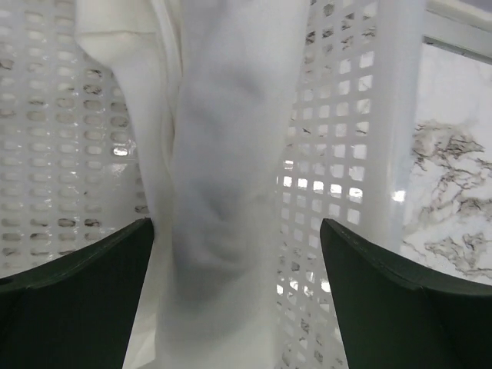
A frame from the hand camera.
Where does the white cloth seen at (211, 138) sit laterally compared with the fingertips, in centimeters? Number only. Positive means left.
1.0

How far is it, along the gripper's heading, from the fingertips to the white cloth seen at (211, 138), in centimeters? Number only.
2.2

